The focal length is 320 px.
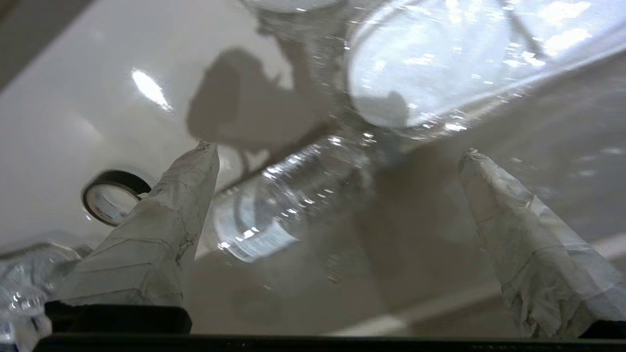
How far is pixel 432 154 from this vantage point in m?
0.27

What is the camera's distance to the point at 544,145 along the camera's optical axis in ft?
0.80

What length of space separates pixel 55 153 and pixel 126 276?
1.005ft

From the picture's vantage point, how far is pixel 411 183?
0.27 m

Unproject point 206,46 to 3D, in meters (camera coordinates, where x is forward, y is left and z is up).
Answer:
(0.241, 0.083, 0.101)

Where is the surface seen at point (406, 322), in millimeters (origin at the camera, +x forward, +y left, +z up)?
(199, -58, -93)

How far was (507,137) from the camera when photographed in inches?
9.85

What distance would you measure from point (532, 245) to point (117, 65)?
29.1 cm

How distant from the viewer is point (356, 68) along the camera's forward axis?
22.4 cm

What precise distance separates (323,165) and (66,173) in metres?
0.26

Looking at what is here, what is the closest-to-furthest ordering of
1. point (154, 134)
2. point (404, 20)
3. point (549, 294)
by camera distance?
point (549, 294) < point (404, 20) < point (154, 134)

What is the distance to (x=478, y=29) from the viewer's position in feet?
0.66

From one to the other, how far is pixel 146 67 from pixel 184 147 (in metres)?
0.07

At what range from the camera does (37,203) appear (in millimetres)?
327

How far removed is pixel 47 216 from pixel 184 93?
8.94 inches

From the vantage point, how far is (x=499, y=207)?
0.308ft

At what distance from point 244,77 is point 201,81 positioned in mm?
36

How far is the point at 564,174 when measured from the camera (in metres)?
0.24

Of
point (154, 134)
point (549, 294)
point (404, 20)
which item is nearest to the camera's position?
point (549, 294)

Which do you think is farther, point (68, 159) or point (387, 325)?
point (68, 159)

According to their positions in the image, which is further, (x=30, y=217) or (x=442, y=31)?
(x=30, y=217)

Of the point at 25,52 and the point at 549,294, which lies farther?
the point at 25,52

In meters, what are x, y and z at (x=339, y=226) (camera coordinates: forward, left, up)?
(0.279, -0.022, -0.044)
